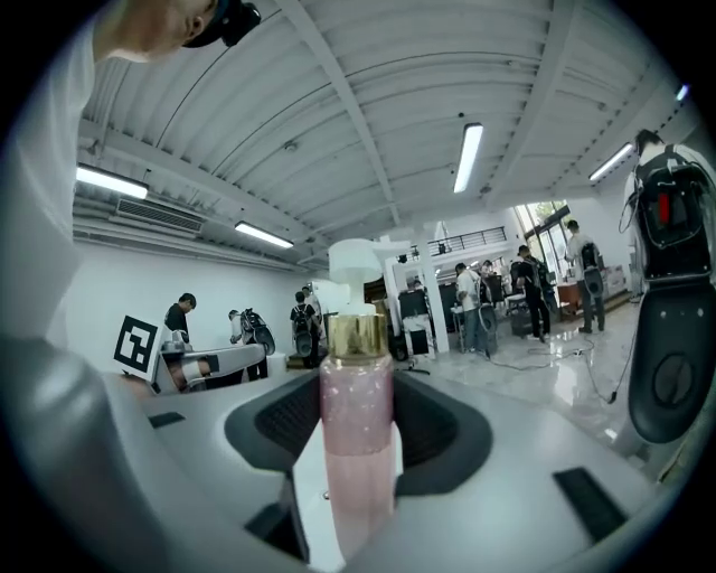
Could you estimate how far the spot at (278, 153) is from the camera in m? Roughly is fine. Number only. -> 1.4
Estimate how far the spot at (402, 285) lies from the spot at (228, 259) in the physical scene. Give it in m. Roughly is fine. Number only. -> 4.5
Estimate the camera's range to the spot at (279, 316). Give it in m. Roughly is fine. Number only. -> 4.1
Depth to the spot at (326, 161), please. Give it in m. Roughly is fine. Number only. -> 1.7
